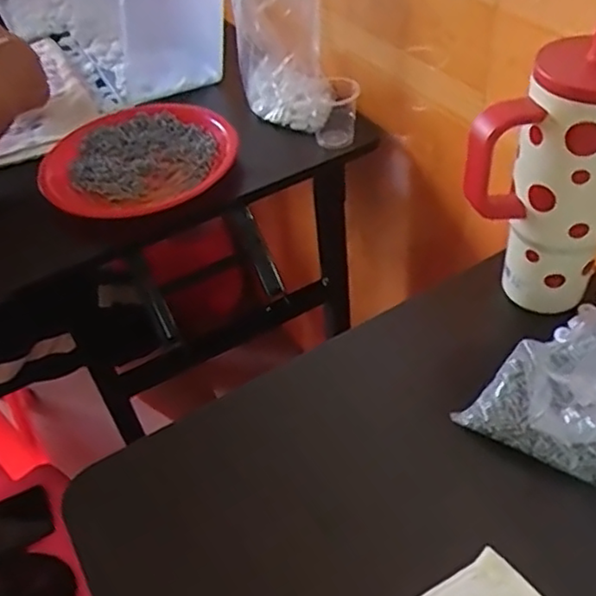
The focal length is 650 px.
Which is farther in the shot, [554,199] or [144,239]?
[144,239]

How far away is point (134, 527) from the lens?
52.1 cm

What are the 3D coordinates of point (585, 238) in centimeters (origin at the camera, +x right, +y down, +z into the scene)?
(22.3, -4.6, 49.9)

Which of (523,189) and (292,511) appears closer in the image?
(523,189)

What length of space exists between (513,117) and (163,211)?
406 millimetres

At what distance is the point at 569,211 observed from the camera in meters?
0.482

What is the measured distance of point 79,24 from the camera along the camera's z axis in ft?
3.952

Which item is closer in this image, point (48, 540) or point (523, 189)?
point (523, 189)

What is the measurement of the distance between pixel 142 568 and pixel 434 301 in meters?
0.337

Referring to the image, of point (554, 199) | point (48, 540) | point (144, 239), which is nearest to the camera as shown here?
point (554, 199)

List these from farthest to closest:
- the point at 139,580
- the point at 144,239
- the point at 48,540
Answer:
the point at 48,540
the point at 144,239
the point at 139,580

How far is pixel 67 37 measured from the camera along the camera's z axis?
1170mm

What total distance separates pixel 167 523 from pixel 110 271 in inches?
20.86

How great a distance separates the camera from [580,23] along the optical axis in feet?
1.694

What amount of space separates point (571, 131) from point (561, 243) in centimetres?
9.8

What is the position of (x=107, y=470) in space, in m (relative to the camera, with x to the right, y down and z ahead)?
(-0.148, 0.134, 0.504)

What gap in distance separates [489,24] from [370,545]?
1.579 feet

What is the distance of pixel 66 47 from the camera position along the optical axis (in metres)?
1.164

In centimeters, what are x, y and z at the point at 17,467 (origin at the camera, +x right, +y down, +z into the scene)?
(-44.9, 27.2, 103.9)

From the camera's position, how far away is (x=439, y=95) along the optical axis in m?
0.805

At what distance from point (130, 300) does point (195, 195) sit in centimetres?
36.4

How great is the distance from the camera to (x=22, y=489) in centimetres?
101.8

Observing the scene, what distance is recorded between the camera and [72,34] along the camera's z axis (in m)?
1.164
